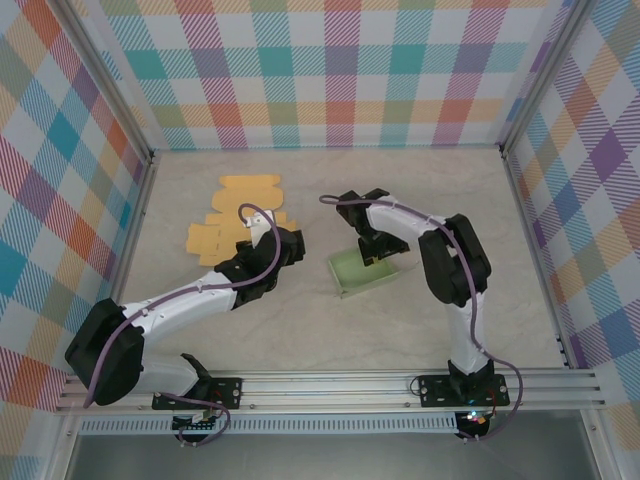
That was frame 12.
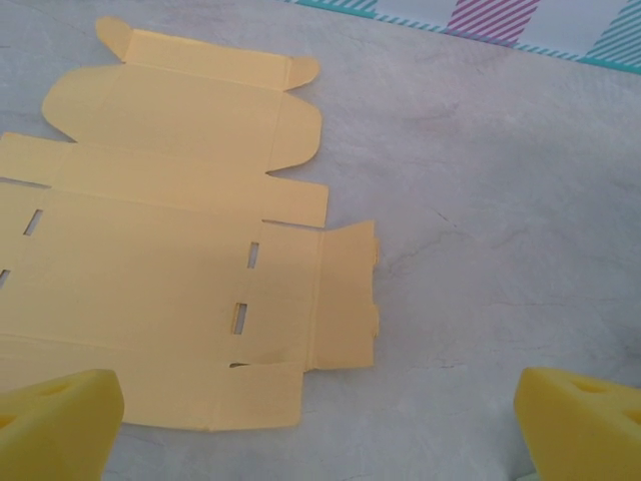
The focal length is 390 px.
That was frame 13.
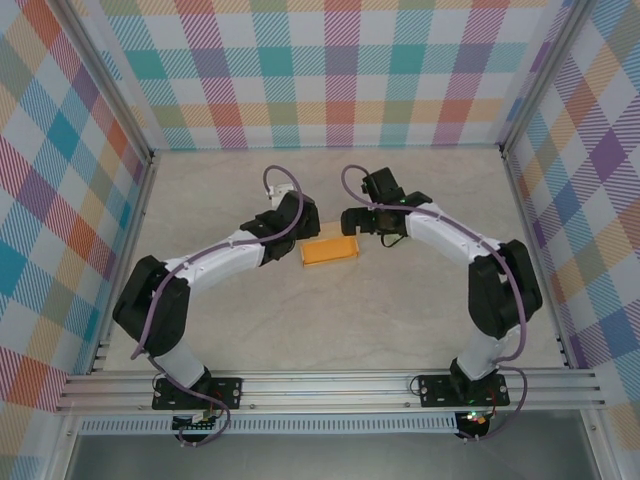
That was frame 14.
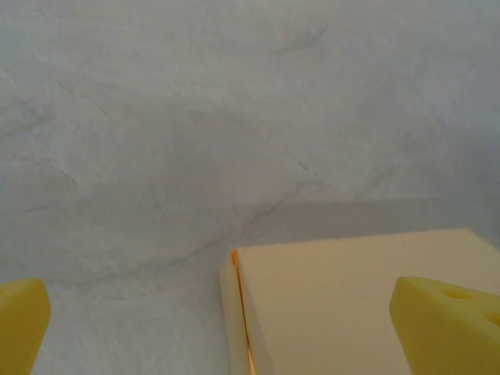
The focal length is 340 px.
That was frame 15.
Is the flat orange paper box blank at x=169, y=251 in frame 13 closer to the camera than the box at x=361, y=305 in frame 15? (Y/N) N
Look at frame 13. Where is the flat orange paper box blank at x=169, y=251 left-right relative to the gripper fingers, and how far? left 9.6cm
